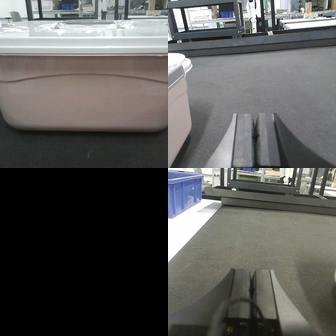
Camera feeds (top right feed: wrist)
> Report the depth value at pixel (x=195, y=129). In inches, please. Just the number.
14.5
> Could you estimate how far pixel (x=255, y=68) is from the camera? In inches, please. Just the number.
27.6
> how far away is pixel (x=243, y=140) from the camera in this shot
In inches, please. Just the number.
3.4
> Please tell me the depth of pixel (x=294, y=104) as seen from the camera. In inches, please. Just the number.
16.6
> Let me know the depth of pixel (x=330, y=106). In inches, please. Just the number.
15.6
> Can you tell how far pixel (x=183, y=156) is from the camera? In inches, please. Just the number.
12.1
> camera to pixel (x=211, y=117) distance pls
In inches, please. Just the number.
16.0
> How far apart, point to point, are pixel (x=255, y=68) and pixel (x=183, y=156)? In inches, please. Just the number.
17.9
